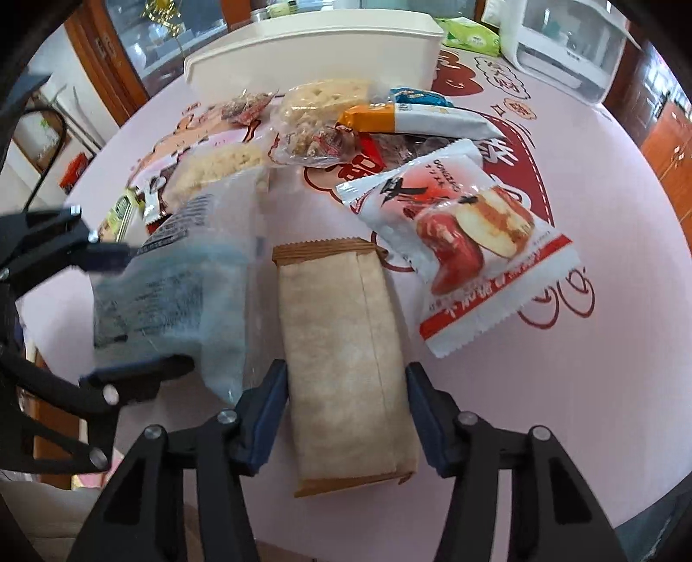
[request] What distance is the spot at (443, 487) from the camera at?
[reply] Roughly 0.105 m.
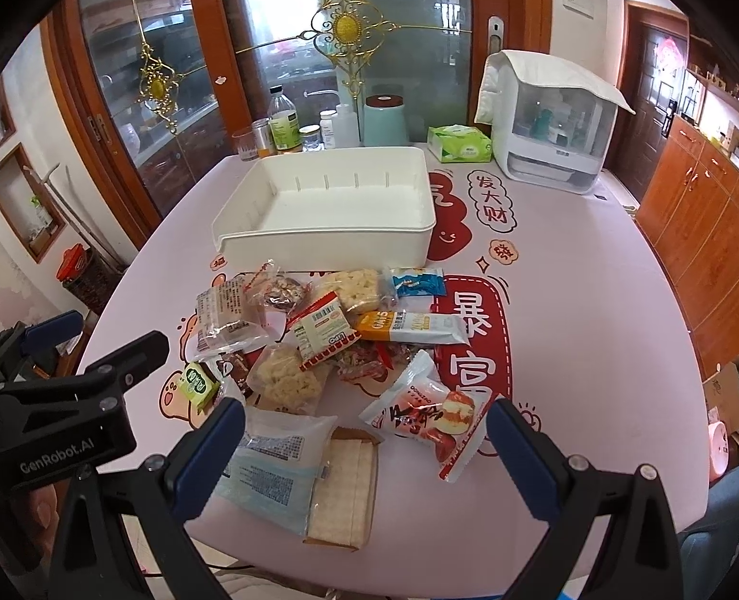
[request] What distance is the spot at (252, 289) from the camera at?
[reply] Roughly 0.365 m.
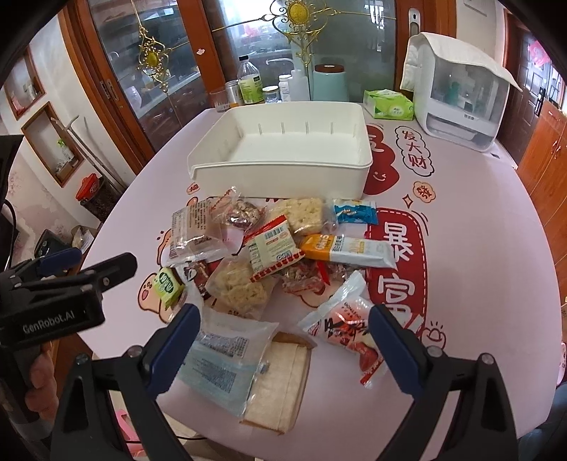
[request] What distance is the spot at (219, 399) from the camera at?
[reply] Roughly 0.200 m.
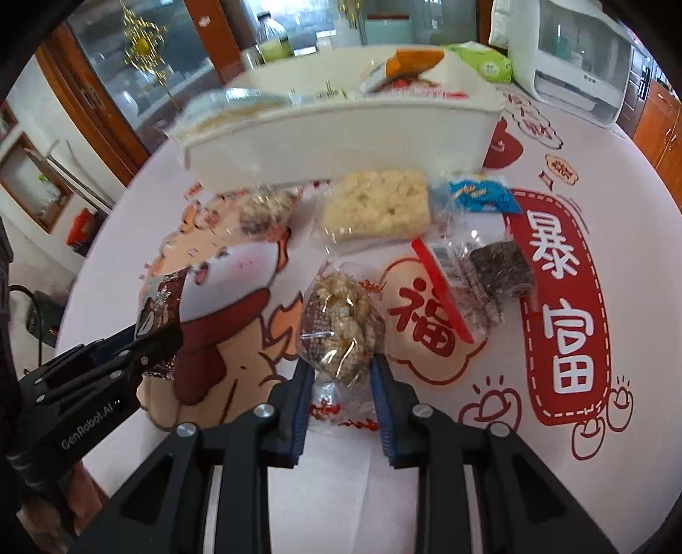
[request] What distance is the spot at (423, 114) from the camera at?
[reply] Roughly 0.151 m.
